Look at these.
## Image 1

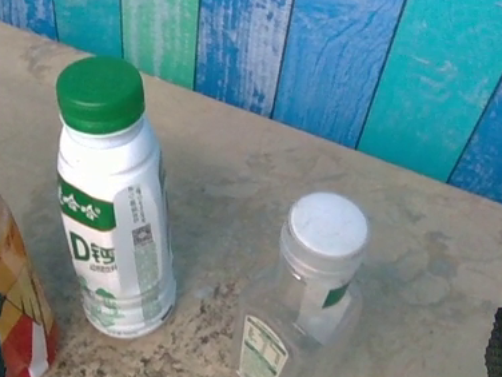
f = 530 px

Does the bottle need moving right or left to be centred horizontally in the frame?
right

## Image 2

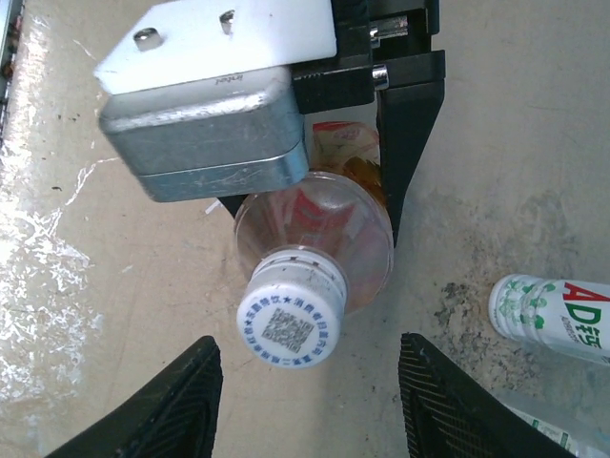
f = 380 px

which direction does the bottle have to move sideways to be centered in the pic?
left

